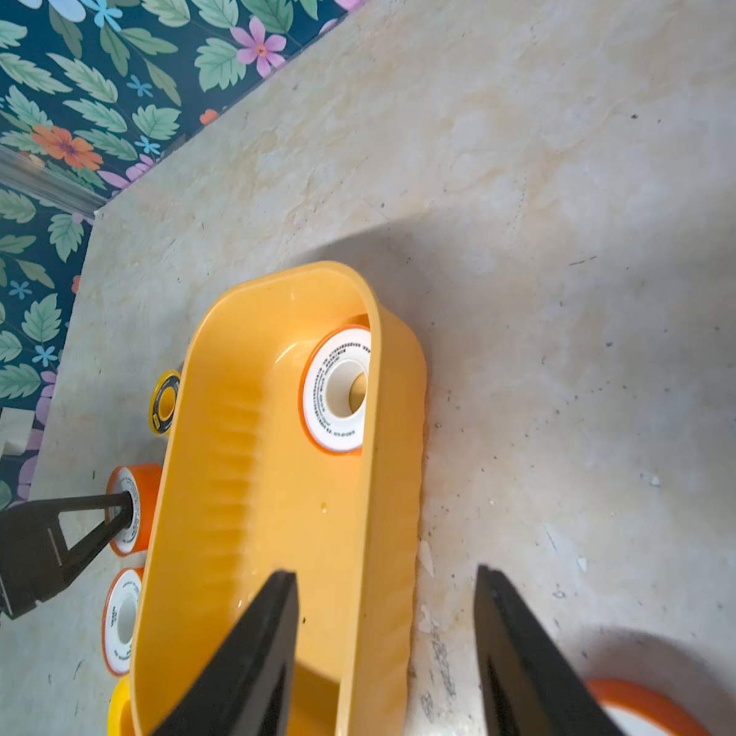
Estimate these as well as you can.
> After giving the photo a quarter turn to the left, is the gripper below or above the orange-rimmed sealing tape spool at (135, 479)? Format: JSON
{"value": "above"}
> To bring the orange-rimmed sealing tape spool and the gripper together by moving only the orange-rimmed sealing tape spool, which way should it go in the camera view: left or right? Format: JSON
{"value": "right"}
